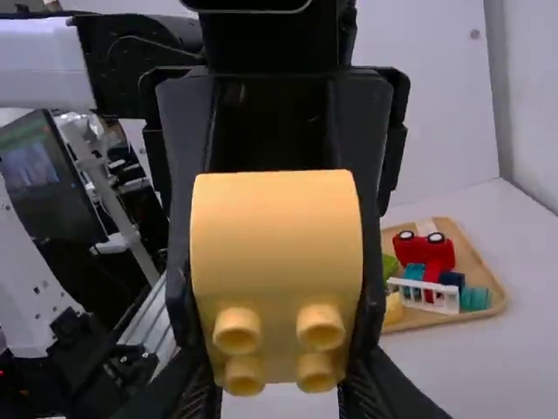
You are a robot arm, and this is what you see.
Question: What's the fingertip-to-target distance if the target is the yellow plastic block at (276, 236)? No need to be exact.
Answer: Estimated at 0.04 meters.

